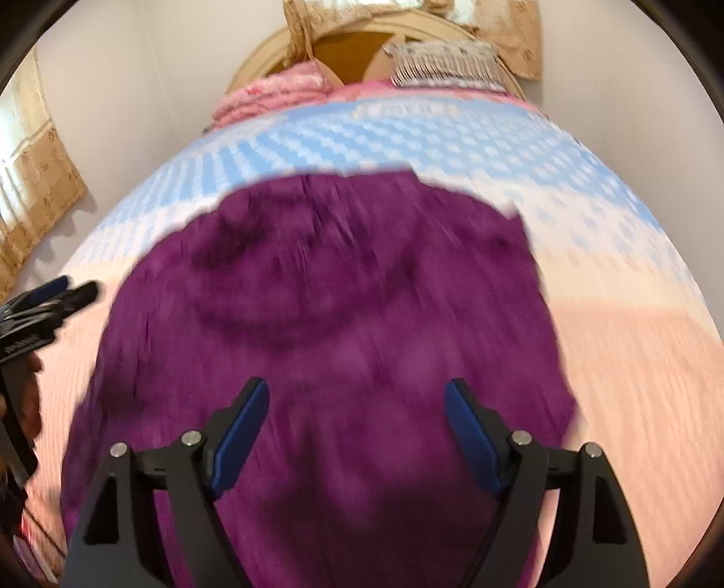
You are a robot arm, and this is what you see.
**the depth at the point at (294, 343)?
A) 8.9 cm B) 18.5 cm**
B)

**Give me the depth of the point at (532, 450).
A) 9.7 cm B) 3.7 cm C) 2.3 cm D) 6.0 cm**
D)

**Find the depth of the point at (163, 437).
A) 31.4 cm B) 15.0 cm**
B)

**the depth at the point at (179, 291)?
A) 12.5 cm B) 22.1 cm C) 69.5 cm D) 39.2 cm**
B)

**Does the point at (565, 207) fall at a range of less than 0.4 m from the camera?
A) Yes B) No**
A)

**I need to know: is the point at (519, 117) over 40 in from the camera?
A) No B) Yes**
A)

